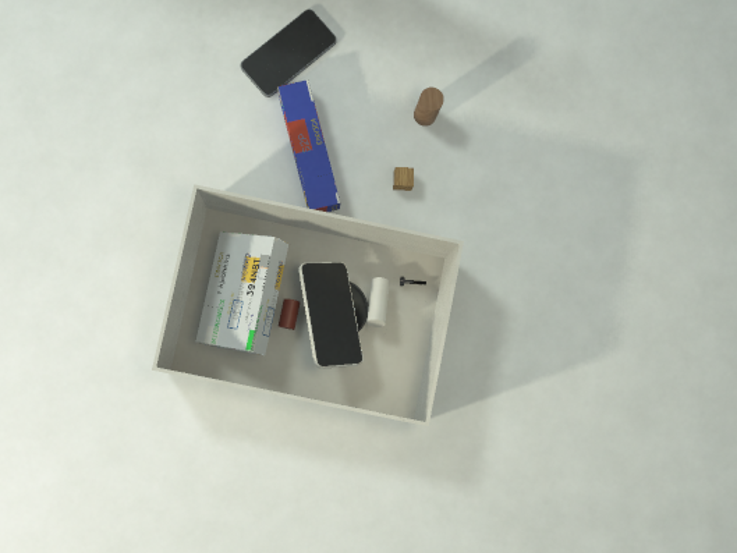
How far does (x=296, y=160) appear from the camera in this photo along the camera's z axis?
1214mm

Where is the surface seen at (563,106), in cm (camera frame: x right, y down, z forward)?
(30.6, -26.6, 128.5)

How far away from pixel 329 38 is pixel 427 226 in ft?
1.083

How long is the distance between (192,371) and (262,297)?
16.8cm

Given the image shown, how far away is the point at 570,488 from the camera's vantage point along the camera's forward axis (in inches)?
47.13

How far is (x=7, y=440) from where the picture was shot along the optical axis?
114.2 centimetres

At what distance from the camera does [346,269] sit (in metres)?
1.183

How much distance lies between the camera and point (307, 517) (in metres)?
1.160

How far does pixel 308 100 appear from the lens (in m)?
1.211

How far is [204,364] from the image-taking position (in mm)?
1178

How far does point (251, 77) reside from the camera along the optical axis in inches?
48.95

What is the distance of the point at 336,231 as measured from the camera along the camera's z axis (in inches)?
47.11

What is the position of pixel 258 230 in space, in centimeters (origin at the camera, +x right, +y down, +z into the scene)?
(-16.8, -6.9, 121.4)

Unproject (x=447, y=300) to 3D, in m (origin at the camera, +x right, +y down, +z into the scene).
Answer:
(0.110, 0.033, 1.112)
